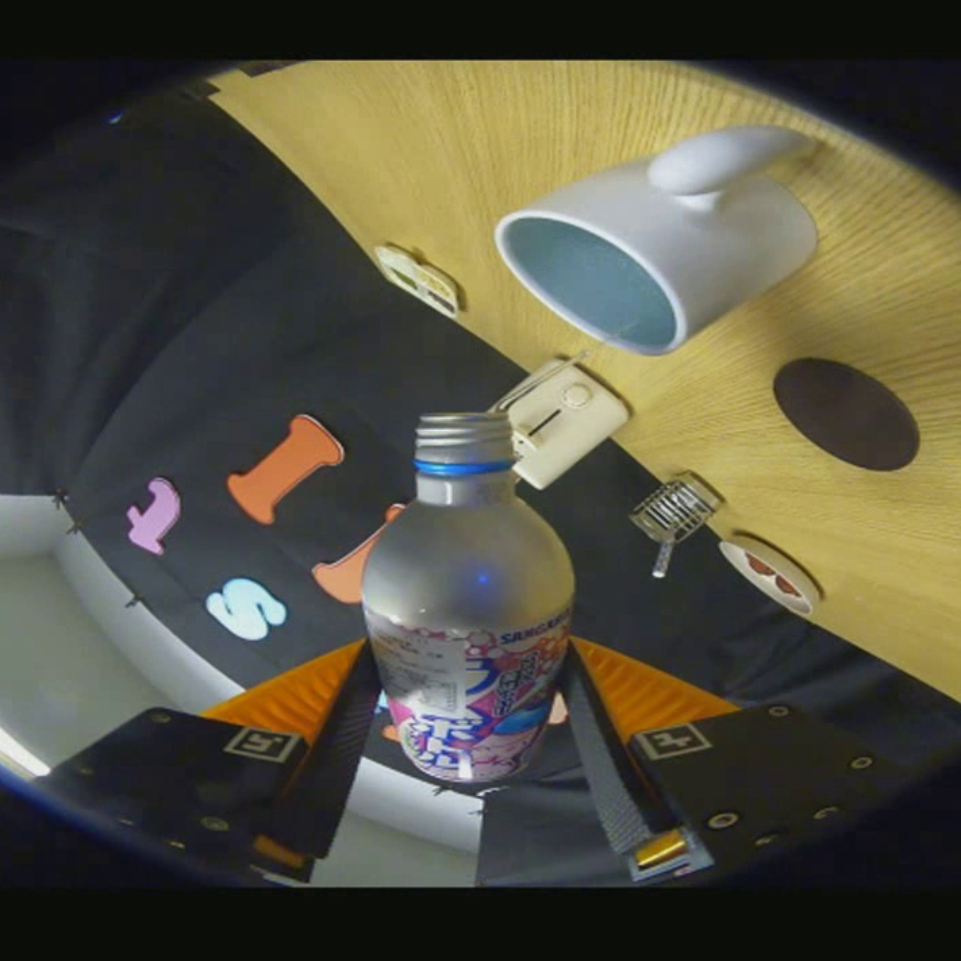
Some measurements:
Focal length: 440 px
Question: Do you know how wide the bottle located at (465, 580) is? Reply in plain English.
Answer: Looks like 5.7 centimeters.

Question: Say the depth of the white cup located at (657, 242). Reply in plain English.
Answer: It's 7.6 centimeters away.

Question: Estimate how far from the lens the bottle located at (465, 580) is. Reply in plain English.
Answer: It's 10.4 centimeters away.

